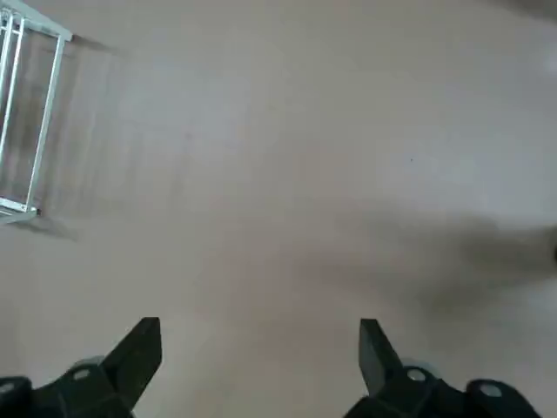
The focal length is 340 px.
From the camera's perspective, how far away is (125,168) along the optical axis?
576 mm

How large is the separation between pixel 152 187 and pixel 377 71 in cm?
42.6

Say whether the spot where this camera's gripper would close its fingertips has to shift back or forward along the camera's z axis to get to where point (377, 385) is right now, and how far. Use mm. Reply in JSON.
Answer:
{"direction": "back", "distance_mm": 42}

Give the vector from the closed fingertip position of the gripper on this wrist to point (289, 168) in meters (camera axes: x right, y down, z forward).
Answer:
(0.024, -0.128, 0.421)

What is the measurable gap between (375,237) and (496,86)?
322 mm

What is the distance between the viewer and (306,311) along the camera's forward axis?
61.0 centimetres

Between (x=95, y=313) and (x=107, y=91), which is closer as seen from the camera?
(x=107, y=91)

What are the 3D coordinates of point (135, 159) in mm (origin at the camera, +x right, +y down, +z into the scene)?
(-247, -92, 574)

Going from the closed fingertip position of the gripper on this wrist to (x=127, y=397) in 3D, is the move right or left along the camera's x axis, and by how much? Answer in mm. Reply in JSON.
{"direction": "left", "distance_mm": 46}

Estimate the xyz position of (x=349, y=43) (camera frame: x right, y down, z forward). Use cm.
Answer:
(11.4, -28.0, 55.1)

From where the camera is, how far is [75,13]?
0.542 m

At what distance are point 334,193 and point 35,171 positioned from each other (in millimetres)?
514

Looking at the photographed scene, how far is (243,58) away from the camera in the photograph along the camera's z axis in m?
0.553

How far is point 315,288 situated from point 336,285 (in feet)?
0.124

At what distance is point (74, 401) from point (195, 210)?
0.514 metres

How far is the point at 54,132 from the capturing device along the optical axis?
22.34 inches

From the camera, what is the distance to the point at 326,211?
1.926 feet

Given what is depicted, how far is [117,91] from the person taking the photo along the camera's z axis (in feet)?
1.834

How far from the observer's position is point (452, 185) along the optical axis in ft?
1.907

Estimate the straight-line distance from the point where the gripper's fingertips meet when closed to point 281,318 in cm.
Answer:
47.6

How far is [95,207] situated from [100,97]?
0.187 meters

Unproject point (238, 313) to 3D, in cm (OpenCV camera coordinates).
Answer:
(-7.4, 18.1, 61.1)

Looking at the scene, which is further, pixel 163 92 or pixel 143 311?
pixel 143 311

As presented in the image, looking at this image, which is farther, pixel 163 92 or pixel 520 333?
pixel 520 333

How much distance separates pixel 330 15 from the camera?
1.787ft
